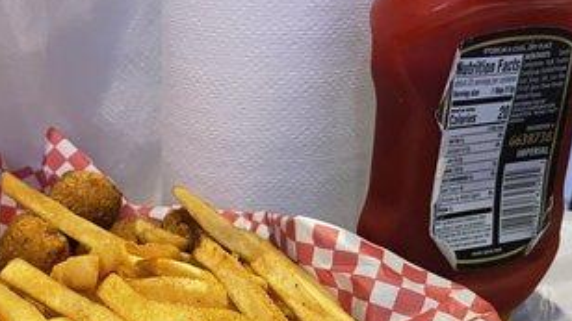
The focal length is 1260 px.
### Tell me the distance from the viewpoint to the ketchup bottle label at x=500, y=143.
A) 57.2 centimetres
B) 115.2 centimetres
A)

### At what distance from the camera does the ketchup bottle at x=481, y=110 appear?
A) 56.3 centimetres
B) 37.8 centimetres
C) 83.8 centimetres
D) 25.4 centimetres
A)

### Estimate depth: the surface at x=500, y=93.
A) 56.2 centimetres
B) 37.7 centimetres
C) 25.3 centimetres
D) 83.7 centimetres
A)

